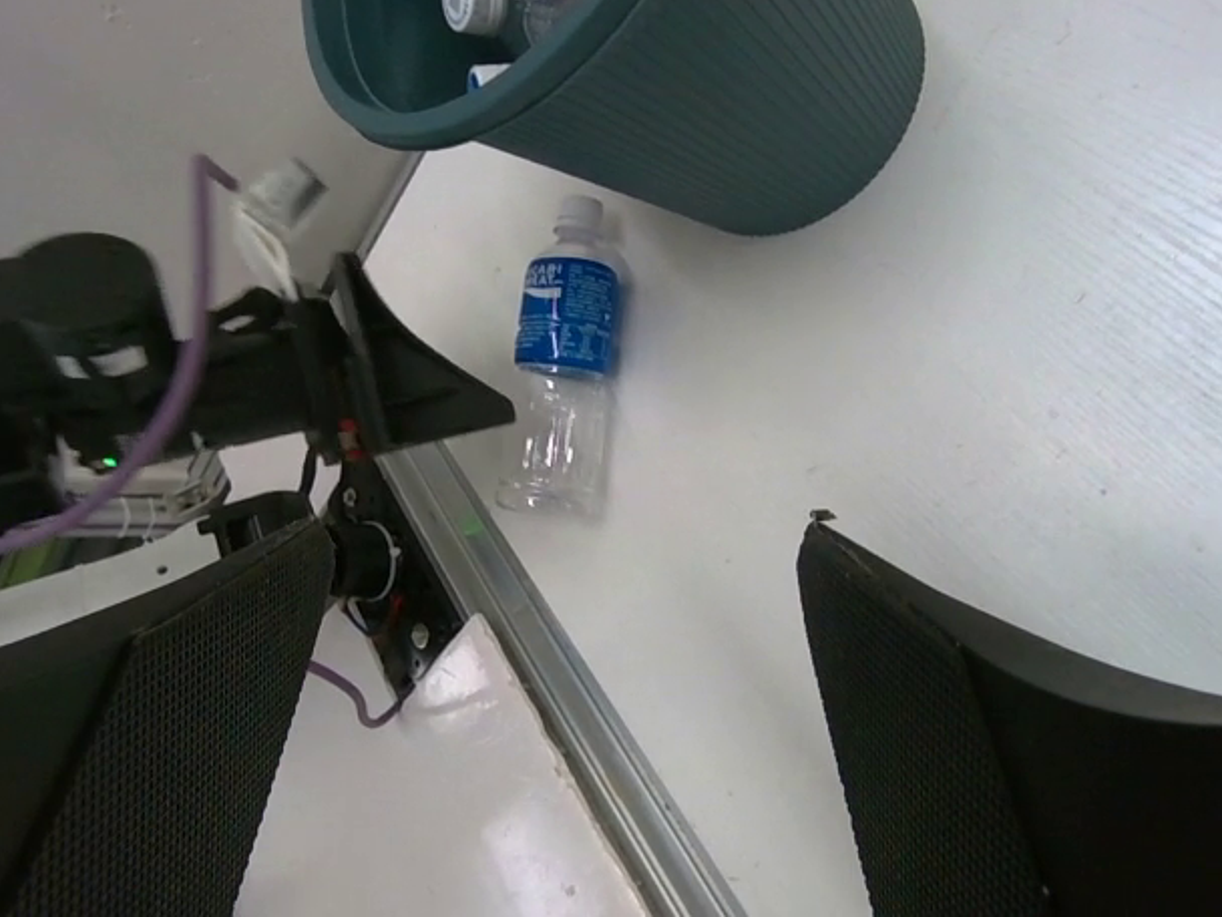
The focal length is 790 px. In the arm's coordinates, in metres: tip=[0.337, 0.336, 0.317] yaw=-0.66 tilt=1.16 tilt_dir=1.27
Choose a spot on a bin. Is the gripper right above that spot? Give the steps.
Bin: at (736, 91)
Spot straight below the gripper: (976, 553)
Error right in the image ≈ -0.037 m
Error up in the image ≈ 0.176 m
Image right, in the arm's axes = (cos(yaw), sin(yaw)) = (cos(-0.66), sin(-0.66)) = (0.790, -0.613)
Image up, in the arm's axes = (-sin(yaw), cos(yaw)) = (0.613, 0.790)
Move = error right × image right + error up × image up = -0.037 × (0.790, -0.613) + 0.176 × (0.613, 0.790) = (0.079, 0.162) m
Target = tip + move = (0.337, 0.336) + (0.079, 0.162) = (0.416, 0.498) m
Length of the move = √(0.079² + 0.162²) = 0.180 m
Lined up (within 0.02 m)? 0.180 ≥ 0.02, so no
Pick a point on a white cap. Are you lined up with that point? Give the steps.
White cap: at (477, 3)
Spot straight below the gripper: (976, 553)
Error right in the image ≈ -0.147 m
Error up in the image ≈ 0.247 m
Image right, in the arm's axes = (cos(yaw), sin(yaw)) = (cos(-0.66), sin(-0.66)) = (0.790, -0.613)
Image up, in the arm's axes = (-sin(yaw), cos(yaw)) = (0.613, 0.790)
Move = error right × image right + error up × image up = -0.147 × (0.790, -0.613) + 0.247 × (0.613, 0.790) = (0.035, 0.285) m
Target = tip + move = (0.337, 0.336) + (0.035, 0.285) = (0.372, 0.621) m
Length of the move = √(0.035² + 0.285²) = 0.287 m
Lined up (within 0.02 m)? 0.287 ≥ 0.02, so no
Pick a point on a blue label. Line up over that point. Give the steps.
Blue label: at (569, 294)
Spot straight below the gripper: (976, 553)
Error right in the image ≈ -0.212 m
Error up in the image ≈ 0.159 m
Image right, in the arm's axes = (cos(yaw), sin(yaw)) = (cos(-0.66), sin(-0.66)) = (0.790, -0.613)
Image up, in the arm's axes = (-sin(yaw), cos(yaw)) = (0.613, 0.790)
Move = error right × image right + error up × image up = -0.212 × (0.790, -0.613) + 0.159 × (0.613, 0.790) = (-0.070, 0.256) m
Target = tip + move = (0.337, 0.336) + (-0.070, 0.256) = (0.267, 0.592) m
Length of the move = √((-0.070)² + 0.256²) = 0.265 m
Lined up before moving (within 0.02 m)? 0.265 ≥ 0.02, so no
